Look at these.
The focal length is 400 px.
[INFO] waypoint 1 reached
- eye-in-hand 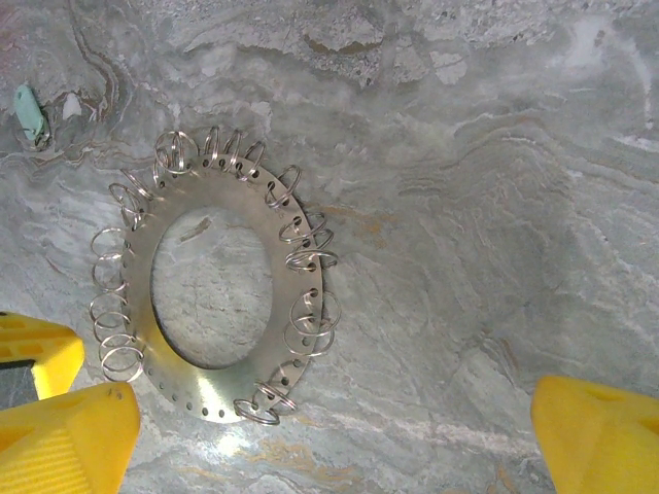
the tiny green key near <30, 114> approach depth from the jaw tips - 9.2 inches
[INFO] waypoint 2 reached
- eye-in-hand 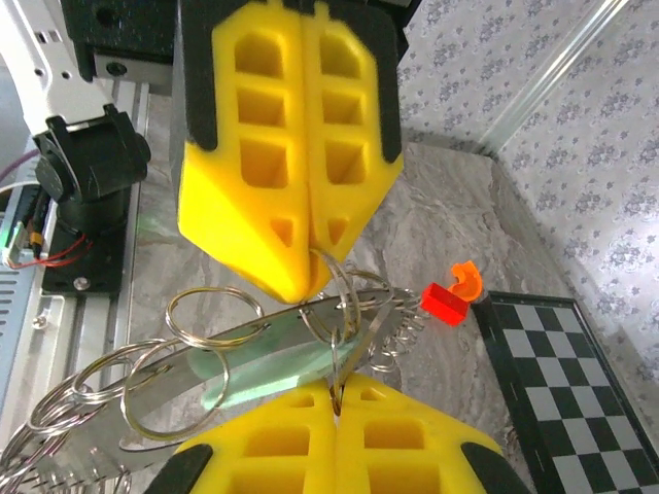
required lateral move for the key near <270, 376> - left
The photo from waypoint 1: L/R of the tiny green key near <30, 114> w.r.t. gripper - left
